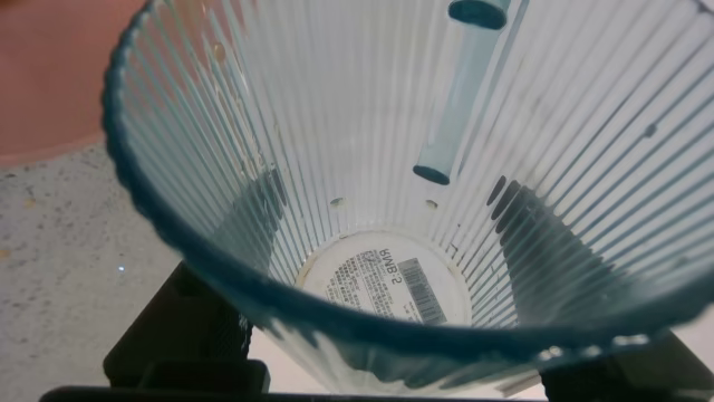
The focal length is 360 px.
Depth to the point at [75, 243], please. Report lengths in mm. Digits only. 202
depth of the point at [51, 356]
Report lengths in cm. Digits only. 22.1
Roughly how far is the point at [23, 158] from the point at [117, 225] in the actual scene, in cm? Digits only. 8.3
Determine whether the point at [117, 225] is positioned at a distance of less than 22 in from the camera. yep
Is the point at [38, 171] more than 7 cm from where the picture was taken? yep
